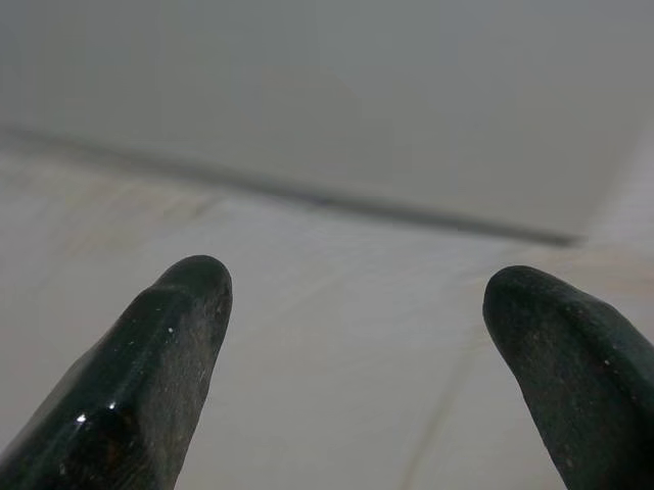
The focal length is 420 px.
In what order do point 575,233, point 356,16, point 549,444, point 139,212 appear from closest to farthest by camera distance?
point 549,444
point 356,16
point 139,212
point 575,233

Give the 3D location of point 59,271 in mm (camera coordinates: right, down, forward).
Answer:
(-132, 13, 205)

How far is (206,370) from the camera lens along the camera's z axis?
0.09 meters

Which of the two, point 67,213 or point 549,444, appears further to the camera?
point 67,213

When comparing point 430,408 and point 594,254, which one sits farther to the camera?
point 430,408

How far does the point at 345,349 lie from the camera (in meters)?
0.26

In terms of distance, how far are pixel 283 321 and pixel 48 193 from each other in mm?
132

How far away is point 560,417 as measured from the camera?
2.82 inches

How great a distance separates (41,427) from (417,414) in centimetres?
29.2

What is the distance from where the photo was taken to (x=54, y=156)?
0.18 m

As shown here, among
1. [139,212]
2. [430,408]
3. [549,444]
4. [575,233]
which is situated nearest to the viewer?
[549,444]

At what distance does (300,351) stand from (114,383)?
20.7 centimetres

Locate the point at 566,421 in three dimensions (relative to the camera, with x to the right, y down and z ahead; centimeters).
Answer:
(4.0, 3.0, 7.0)

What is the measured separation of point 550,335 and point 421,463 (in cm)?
31.2

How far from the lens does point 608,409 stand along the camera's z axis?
6.1 centimetres

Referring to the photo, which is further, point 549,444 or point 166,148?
point 166,148

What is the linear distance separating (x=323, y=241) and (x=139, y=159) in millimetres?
94

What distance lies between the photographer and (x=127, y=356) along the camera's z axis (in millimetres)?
60

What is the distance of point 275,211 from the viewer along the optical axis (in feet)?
0.67

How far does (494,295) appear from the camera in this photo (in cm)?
9.8

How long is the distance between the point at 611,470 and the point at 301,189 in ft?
0.53

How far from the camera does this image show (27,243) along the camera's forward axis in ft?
0.64

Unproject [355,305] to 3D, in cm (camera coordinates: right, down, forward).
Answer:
(1.5, 3.6, 24.5)
